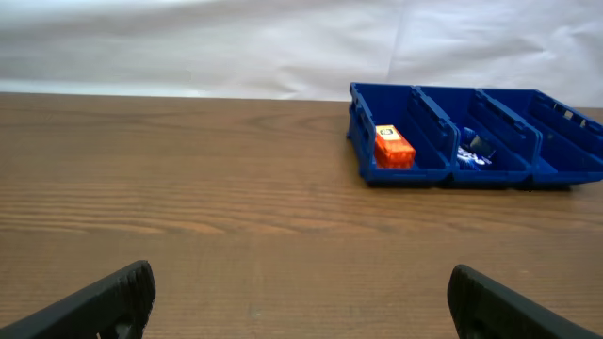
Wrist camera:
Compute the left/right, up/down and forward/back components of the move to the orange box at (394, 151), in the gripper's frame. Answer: 10.3 cm to the right, 7.2 cm down, 28.1 cm forward.
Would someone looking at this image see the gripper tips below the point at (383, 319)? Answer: No.
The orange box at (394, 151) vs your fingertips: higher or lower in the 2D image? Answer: Higher.
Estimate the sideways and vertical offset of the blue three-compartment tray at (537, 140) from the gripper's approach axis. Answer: 26.6 cm to the right, 5.3 cm down.
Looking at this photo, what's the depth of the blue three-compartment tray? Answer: 35.3 cm.
